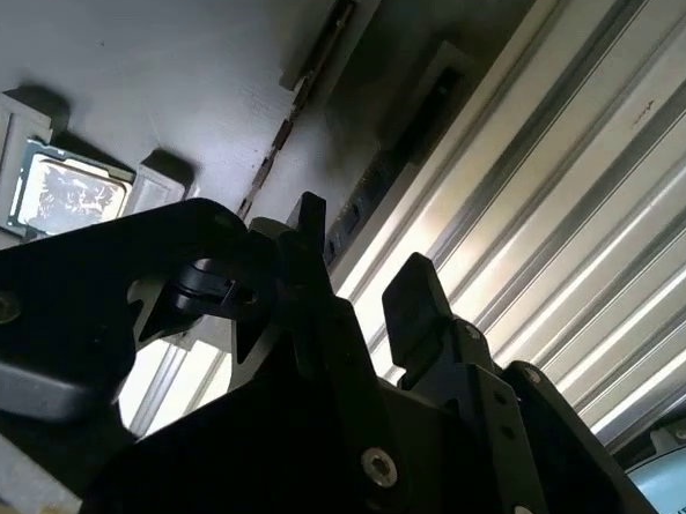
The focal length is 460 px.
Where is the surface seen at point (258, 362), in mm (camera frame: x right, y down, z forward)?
(-18, 22, 96)

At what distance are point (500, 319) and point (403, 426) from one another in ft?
0.481

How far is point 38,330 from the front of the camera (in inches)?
2.51

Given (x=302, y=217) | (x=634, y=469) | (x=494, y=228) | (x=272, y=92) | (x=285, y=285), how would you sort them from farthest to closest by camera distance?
(x=634, y=469) > (x=494, y=228) > (x=272, y=92) > (x=302, y=217) > (x=285, y=285)

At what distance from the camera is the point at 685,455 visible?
22.0cm

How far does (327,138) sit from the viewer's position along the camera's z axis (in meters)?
0.163

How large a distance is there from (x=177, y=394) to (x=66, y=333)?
182mm

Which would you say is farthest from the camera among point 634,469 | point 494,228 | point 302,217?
point 634,469

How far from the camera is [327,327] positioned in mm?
88

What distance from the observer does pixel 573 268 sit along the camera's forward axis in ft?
0.653

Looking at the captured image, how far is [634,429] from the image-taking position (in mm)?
248

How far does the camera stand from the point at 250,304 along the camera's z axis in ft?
0.341

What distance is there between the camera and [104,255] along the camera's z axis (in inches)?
3.22

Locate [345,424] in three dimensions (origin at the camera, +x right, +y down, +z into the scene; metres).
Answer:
(0.000, 0.024, 0.066)

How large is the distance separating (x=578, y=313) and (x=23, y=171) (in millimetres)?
234

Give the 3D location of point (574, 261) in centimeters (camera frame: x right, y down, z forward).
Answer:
(10.0, 0.2, 19.7)

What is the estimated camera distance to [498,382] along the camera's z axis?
9.5 centimetres

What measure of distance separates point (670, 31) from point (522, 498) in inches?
6.52

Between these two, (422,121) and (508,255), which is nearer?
(422,121)

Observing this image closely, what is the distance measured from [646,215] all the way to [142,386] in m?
0.244

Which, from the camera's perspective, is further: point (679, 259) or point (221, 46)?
point (679, 259)

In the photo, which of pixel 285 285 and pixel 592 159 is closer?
pixel 285 285

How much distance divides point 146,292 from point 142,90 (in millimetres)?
100
